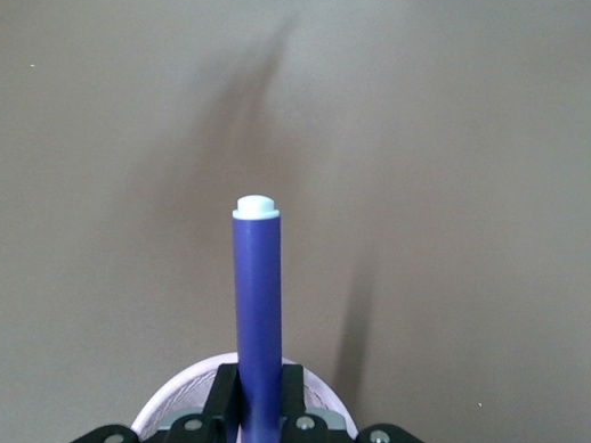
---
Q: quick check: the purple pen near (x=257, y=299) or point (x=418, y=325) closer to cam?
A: The purple pen near (x=257, y=299).
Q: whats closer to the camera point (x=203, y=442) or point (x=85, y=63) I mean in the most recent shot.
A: Point (x=203, y=442).
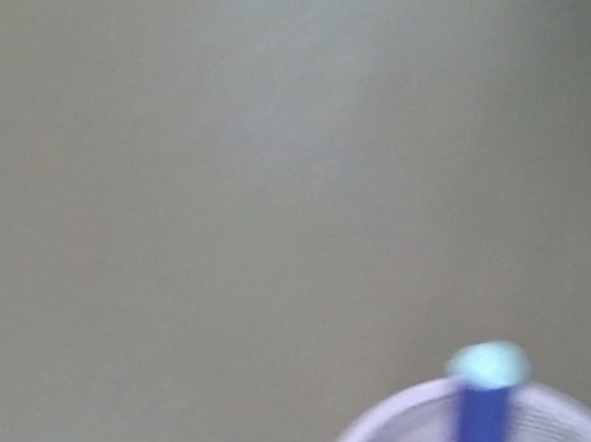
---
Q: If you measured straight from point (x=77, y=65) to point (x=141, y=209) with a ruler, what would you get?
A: 9.2 cm.
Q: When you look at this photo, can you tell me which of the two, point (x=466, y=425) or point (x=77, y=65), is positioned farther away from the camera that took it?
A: Point (x=77, y=65).
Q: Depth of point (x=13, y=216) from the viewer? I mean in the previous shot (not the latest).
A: 32.4 cm.
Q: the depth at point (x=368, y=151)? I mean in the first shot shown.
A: 36.7 cm.
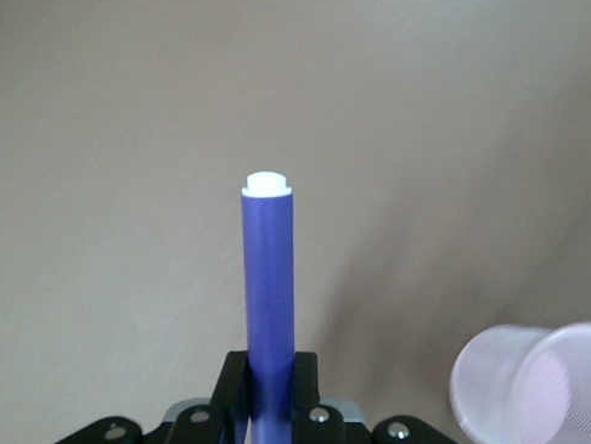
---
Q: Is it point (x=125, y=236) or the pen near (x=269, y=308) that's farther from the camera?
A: Point (x=125, y=236).
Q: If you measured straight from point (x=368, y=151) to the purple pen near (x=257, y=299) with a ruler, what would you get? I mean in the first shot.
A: 25.6 cm.
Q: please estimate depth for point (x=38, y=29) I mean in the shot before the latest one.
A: 38.0 cm.
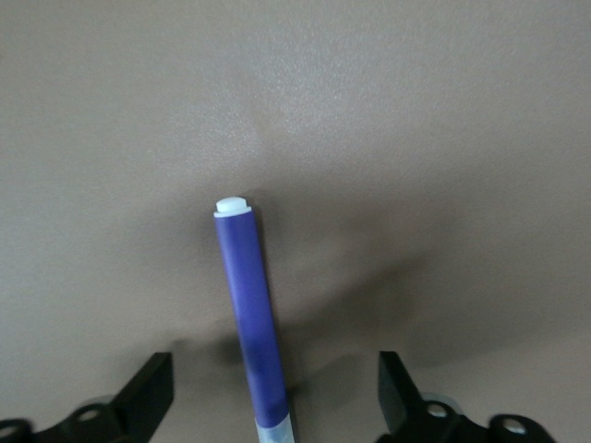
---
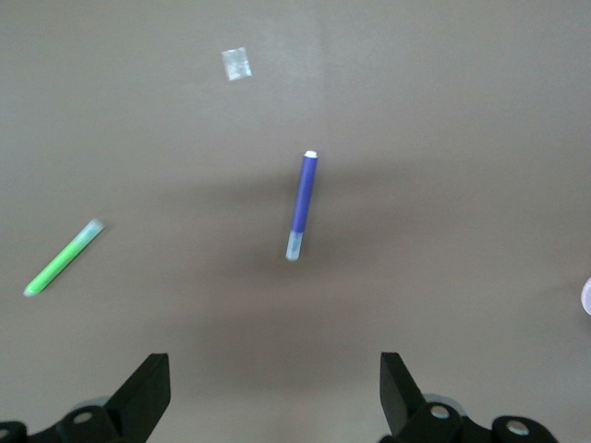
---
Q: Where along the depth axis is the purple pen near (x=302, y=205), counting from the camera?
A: 42.1 cm.
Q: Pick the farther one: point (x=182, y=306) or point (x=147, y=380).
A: Point (x=182, y=306).
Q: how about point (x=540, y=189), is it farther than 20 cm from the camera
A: Yep.
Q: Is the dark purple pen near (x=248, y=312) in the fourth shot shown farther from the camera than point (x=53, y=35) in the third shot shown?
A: Nope.
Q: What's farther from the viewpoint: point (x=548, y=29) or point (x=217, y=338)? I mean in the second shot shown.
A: Point (x=548, y=29).
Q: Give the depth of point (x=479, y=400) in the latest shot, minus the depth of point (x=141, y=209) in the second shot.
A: 19.2 cm.
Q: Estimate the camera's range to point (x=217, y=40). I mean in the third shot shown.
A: 36.1 cm.
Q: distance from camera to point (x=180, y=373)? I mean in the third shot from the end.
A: 32.0 cm.
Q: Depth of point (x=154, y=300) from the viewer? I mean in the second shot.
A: 31.0 cm.
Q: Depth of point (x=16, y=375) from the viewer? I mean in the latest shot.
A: 49.5 cm.
